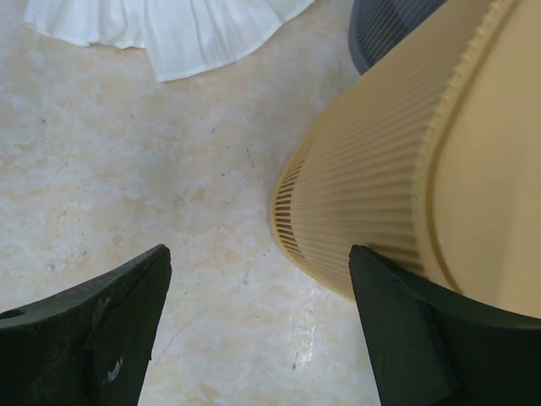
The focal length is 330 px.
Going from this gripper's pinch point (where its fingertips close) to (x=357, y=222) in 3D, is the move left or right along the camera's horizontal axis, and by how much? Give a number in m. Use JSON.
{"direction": "right", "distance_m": 0.046}

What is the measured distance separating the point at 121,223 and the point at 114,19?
0.243m

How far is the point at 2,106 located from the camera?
0.395 metres

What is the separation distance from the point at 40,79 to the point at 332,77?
0.359m

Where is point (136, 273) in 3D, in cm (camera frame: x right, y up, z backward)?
(-4.4, -2.2, -10.9)

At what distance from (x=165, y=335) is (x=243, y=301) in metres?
0.102

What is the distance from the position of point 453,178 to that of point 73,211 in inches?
16.24

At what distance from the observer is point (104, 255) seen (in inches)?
15.59

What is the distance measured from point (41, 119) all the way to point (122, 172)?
0.116 metres

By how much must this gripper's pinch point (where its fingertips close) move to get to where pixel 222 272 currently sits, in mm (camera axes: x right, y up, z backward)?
(-54, -61, -254)

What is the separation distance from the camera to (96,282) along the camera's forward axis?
9.8cm

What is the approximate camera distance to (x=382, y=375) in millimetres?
111

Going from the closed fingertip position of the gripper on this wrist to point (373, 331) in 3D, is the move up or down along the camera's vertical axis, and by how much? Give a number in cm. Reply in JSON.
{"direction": "down", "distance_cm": 2.6}

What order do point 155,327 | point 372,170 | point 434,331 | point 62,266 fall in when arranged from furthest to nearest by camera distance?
point 62,266 → point 372,170 → point 155,327 → point 434,331

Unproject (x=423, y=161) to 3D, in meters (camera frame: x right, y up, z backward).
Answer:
(0.052, 0.015, -0.112)

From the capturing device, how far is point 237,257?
0.405 meters

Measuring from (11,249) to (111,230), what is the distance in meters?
0.119

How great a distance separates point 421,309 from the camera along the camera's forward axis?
84mm

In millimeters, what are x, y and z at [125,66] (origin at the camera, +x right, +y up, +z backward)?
(-179, 172, -405)

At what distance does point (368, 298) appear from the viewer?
0.410 ft

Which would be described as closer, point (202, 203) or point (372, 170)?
point (372, 170)

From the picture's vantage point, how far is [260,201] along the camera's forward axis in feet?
1.341

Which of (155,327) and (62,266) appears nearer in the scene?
(155,327)

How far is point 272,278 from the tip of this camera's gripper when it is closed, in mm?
266

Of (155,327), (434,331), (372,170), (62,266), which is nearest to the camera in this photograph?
(434,331)

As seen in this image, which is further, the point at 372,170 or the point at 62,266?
the point at 62,266

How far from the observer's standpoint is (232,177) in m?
0.408
